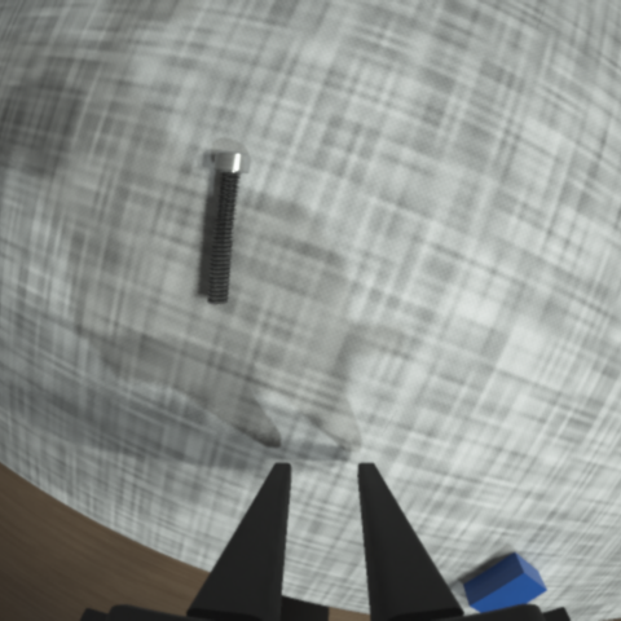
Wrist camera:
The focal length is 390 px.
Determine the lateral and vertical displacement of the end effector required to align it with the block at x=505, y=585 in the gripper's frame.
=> 9.3 cm right and 8.0 cm down
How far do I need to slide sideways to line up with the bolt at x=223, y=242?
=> 3.4 cm left
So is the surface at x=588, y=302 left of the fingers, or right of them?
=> right
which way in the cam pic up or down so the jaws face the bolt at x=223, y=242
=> up
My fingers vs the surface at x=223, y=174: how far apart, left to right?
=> 3.4 cm left
